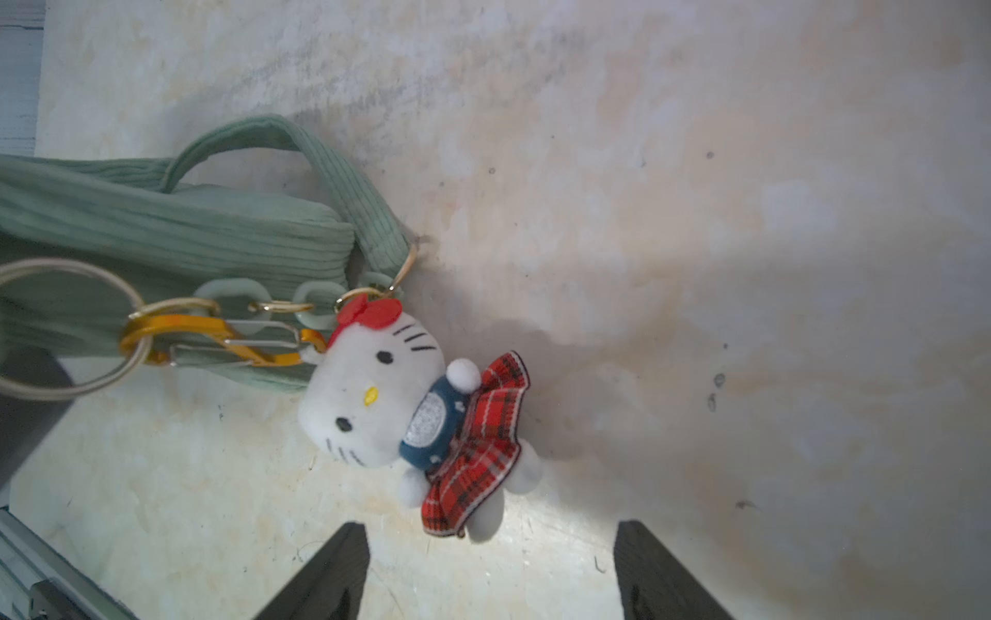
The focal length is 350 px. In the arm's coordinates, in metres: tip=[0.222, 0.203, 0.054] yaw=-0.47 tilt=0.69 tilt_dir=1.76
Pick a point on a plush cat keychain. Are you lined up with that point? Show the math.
Plush cat keychain: pixel (387, 405)
Spot straight below the gripper: (542, 475)
Offset right in the image ≈ -0.037 m
Offset up in the image ≈ 0.028 m
Image right, in the arm's axes = (cos(yaw), sin(yaw)) = (cos(-0.47), sin(-0.47)) = (0.892, -0.453)
Image up, in the arm's axes = (-sin(yaw), cos(yaw)) = (0.453, 0.892)
Move = offset right × image right + offset up × image up = -0.037 × (0.892, -0.453) + 0.028 × (0.453, 0.892) = (-0.020, 0.042) m
New position = tip + move = (0.222, 0.203) + (-0.020, 0.042) = (0.202, 0.245) m
Distance to move = √((-0.020)² + 0.042²) = 0.047 m
Lined up (within 0.02 m)? 0.047 ≥ 0.02, so no
